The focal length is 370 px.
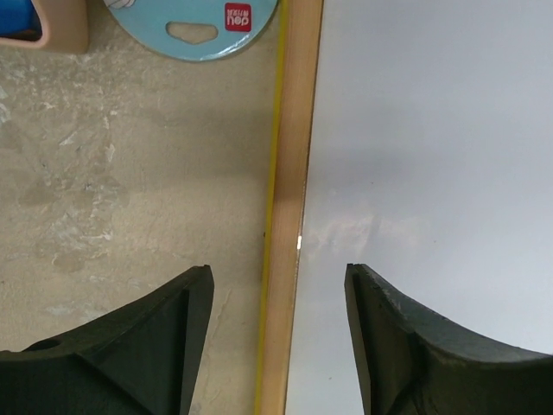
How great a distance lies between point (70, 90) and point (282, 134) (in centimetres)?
9.8

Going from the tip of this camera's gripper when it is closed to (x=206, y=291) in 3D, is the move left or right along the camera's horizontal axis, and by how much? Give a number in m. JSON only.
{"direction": "left", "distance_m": 0.027}

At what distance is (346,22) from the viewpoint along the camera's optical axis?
0.178 metres

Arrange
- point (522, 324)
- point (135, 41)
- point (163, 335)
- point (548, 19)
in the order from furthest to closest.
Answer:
point (522, 324) → point (548, 19) → point (135, 41) → point (163, 335)

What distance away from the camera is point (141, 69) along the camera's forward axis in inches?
6.79

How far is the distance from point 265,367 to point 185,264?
0.086 meters

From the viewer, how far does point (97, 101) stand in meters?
0.174

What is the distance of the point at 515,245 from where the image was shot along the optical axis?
9.40 inches

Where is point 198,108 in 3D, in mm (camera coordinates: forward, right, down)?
(182, -37, -48)

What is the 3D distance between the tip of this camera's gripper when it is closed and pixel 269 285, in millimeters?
73

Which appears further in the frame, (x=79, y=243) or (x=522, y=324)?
(x=522, y=324)

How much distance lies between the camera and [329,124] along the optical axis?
0.195 m

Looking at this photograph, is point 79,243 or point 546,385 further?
point 79,243

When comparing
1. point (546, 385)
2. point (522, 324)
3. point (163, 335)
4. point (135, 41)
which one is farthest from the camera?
point (522, 324)

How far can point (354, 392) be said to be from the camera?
25.7 cm

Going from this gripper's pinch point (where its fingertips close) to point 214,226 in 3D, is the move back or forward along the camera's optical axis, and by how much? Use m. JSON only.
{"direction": "forward", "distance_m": 0.055}

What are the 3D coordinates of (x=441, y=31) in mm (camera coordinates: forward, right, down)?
(186, 85, -91)

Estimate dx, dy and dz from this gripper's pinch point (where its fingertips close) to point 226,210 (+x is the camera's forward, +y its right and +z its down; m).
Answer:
(0.053, -0.028, -0.025)

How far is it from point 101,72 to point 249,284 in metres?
0.131

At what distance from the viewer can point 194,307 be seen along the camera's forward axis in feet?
0.398

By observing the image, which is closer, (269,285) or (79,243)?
(79,243)

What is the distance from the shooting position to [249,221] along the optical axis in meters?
0.205

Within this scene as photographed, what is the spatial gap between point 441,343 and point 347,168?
0.466ft

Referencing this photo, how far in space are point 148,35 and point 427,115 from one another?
146 millimetres

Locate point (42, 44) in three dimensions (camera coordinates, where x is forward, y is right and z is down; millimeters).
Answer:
(131, -79, -55)

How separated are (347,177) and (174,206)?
94 mm

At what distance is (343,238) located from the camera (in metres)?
0.217
